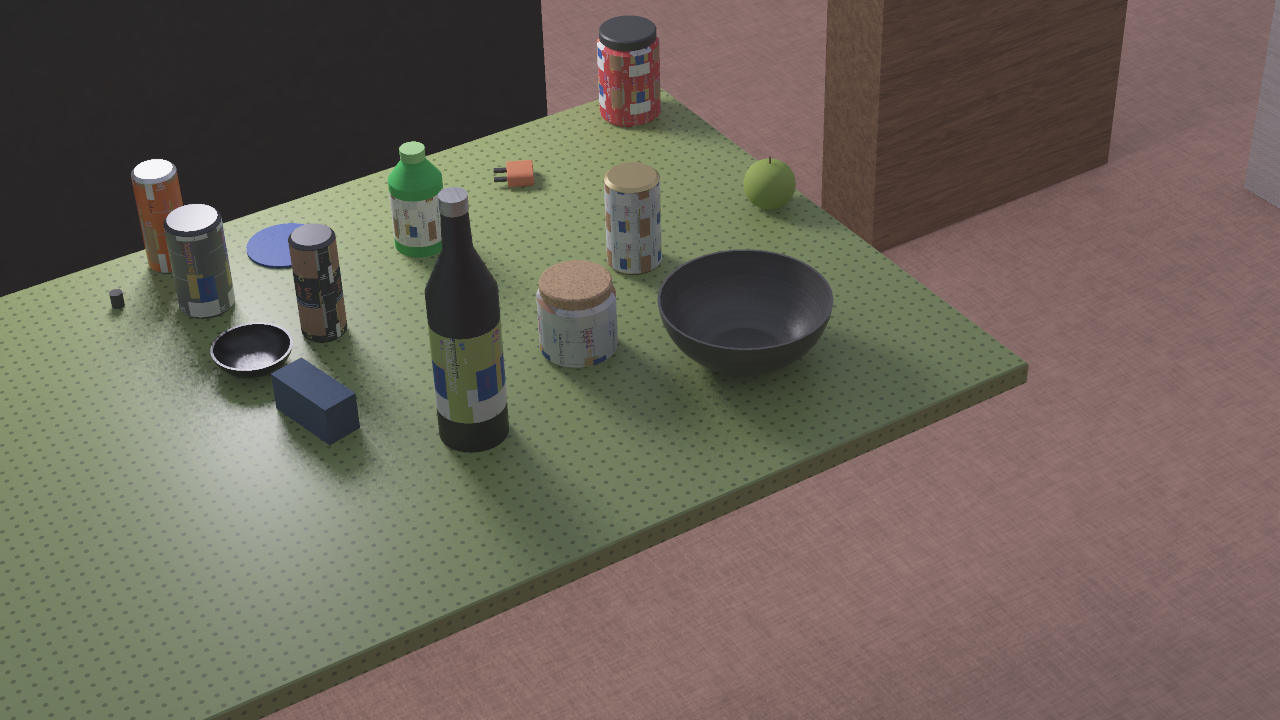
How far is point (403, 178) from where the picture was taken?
99.08 inches

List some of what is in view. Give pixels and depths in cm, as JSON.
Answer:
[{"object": "jar", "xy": [629, 71], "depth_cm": 275.1}, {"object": "can", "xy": [318, 282], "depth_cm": 237.9}]

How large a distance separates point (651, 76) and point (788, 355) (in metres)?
0.613

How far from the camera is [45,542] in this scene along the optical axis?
216.5cm

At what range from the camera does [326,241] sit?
2360mm

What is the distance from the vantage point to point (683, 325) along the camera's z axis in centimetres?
240.3

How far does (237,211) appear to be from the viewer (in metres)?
3.044

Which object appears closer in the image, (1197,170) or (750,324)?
(750,324)

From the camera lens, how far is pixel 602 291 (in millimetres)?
2335

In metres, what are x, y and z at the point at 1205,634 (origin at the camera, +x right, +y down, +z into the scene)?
(0.855, 0.415, 3.199)

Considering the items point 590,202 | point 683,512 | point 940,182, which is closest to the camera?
point 683,512

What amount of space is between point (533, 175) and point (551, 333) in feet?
1.271

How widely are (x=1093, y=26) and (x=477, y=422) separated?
220.5cm

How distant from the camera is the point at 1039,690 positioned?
3114mm

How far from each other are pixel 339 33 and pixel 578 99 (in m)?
1.600

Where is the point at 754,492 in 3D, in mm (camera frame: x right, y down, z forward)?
(120, 139, 2223)

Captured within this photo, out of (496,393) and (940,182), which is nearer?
(496,393)

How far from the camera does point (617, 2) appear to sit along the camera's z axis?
491.8 cm
